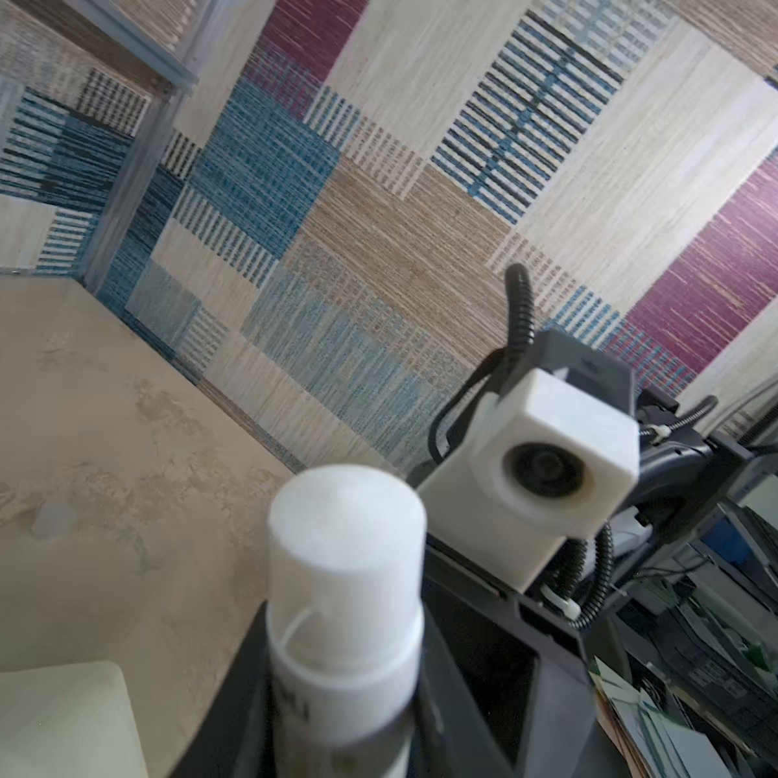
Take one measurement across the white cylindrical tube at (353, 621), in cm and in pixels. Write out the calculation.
Physical size ≈ 2.5 cm
Edge pixels: (266, 619), (423, 623)
Apparent size = √((423 - 266)² + (623 - 619)²) = 157 px
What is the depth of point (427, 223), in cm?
67.4
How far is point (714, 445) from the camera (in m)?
0.384
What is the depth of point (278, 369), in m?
0.786
